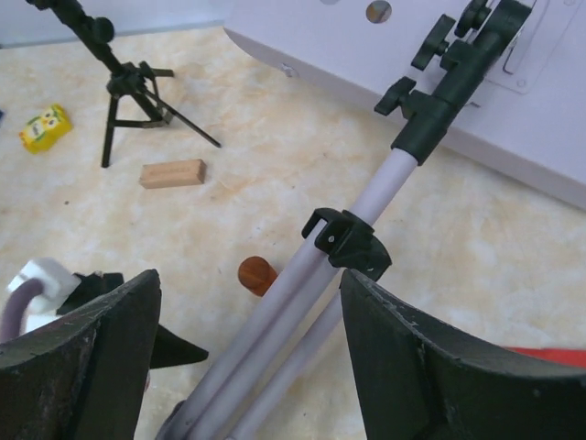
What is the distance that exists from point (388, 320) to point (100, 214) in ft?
1.421

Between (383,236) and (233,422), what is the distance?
7.86 inches

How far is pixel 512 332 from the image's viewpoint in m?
0.303

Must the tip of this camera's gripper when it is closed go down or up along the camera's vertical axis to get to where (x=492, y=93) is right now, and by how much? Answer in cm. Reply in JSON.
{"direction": "up", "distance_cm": 11.1}

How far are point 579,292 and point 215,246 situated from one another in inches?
11.89

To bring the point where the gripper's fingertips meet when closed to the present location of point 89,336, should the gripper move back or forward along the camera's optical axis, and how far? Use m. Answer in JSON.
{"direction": "back", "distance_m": 0.066}

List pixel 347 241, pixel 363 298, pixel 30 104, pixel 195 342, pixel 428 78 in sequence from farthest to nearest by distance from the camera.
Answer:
pixel 30 104, pixel 195 342, pixel 428 78, pixel 347 241, pixel 363 298

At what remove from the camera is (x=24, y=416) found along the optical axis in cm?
5.8

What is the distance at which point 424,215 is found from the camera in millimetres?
357

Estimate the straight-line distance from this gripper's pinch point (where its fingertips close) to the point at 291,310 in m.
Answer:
0.104

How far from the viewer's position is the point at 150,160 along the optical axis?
1.530 ft

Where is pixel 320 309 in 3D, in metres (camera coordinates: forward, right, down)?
(0.340, 0.022, 0.076)

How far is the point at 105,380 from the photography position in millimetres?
90

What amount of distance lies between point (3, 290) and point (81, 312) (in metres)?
0.450

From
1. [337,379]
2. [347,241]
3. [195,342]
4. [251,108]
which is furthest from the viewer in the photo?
[251,108]

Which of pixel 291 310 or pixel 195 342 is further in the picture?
pixel 195 342

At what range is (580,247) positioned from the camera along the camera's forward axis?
0.317 meters

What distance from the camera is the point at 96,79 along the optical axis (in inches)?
22.20

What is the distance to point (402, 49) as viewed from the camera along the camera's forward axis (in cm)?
30.1

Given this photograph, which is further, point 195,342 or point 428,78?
point 195,342

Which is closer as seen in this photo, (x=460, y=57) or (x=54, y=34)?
(x=460, y=57)

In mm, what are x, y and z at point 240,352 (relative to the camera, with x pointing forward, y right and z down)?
(243, -33, 82)

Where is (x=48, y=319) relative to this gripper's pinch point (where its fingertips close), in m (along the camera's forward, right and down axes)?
(0.009, -0.087, 0.020)

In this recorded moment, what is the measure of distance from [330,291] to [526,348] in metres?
0.147

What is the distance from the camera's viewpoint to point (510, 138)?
28.8cm

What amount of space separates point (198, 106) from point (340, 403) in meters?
0.367

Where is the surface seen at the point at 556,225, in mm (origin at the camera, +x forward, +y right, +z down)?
(328, 208, 4)
